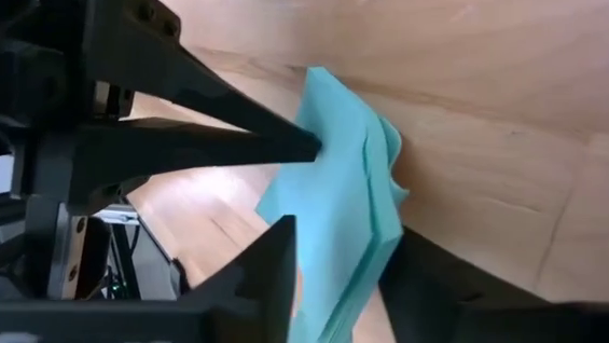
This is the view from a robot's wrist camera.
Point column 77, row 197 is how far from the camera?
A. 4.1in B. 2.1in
A. 4.1in

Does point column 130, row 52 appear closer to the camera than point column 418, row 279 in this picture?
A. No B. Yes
A. No

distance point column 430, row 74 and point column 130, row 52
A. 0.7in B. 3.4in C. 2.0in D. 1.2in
B. 3.4in

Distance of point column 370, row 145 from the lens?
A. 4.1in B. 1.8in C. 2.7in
A. 4.1in

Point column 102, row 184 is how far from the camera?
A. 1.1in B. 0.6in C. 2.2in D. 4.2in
D. 4.2in

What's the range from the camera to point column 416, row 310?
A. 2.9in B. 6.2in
A. 2.9in

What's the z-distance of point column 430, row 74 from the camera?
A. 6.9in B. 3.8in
B. 3.8in

